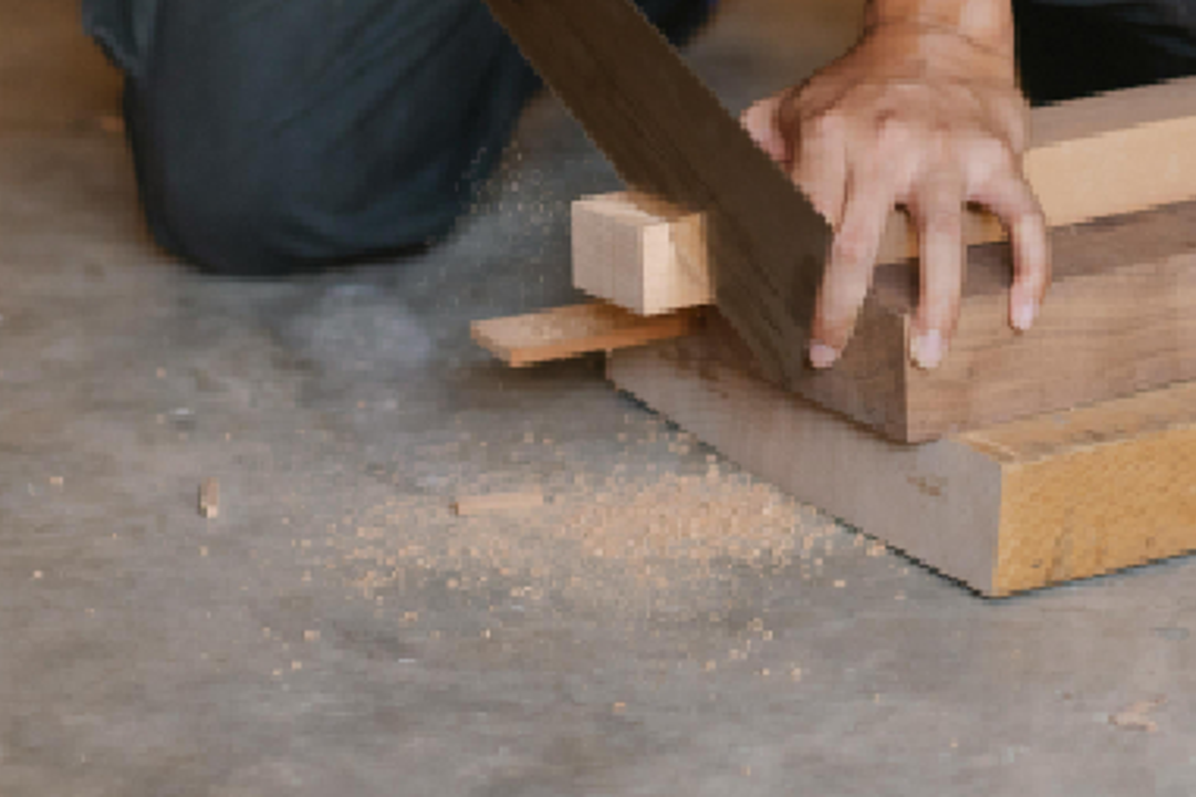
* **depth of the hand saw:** 166 cm
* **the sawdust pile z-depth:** 164 cm
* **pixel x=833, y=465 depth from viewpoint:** 165 cm
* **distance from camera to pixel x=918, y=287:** 158 cm
